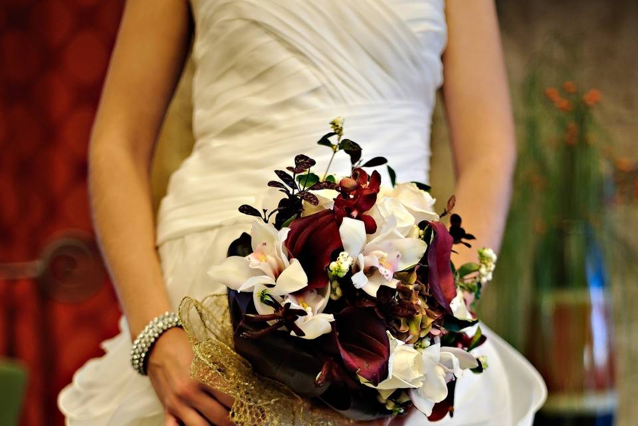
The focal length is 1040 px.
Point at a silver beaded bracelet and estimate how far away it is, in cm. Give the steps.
Location: (151, 339)
Opposite edges: (131, 365), (171, 312)
Apparent span = sqrt((171 - 131)^2 + (365 - 312)^2) = 66 px
Physical span ≈ 6.0 cm
Distance from the camera = focal length * physical span / apparent span = 1040 * 6.0 / 66 = 94.5 cm
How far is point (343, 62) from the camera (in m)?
1.060
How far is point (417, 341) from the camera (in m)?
0.804
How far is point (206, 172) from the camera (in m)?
1.079
